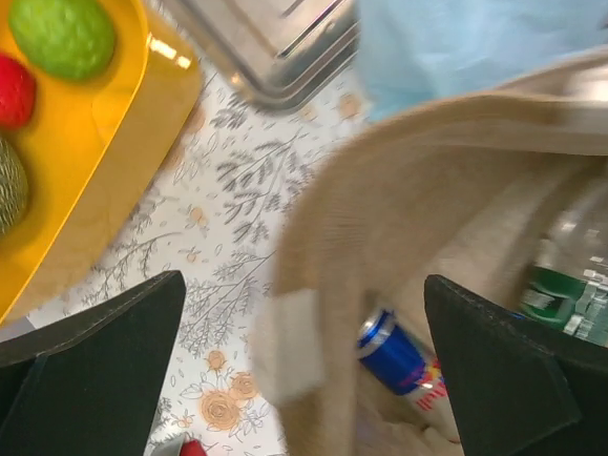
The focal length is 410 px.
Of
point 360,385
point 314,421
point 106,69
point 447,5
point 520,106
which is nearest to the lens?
point 520,106

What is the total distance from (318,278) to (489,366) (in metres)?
0.085

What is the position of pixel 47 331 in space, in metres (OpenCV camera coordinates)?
(-0.056, 0.023, 0.089)

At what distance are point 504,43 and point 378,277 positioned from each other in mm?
189

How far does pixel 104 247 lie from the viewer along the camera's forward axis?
1.271ft

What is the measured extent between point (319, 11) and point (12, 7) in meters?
0.236

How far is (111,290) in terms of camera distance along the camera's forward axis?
41.8 centimetres

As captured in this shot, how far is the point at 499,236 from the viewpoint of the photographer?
1.126ft

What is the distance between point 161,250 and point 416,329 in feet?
0.820

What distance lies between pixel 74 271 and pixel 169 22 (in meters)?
0.234

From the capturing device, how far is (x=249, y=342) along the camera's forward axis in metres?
0.401

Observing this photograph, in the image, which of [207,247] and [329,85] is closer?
[329,85]

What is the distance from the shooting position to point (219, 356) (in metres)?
0.409

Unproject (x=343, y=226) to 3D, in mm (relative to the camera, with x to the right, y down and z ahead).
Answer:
(19, -1, 196)

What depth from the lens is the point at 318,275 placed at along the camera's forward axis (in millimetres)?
171

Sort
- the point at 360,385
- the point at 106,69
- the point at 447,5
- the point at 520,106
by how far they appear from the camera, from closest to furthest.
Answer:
the point at 520,106, the point at 447,5, the point at 360,385, the point at 106,69

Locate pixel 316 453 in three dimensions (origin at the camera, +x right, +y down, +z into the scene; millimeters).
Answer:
(5, 88, 159)

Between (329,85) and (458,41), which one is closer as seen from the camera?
(458,41)

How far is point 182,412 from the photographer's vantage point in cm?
42.7

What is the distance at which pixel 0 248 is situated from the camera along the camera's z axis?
409mm

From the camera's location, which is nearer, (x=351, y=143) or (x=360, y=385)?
(x=351, y=143)

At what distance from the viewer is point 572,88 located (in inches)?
4.69
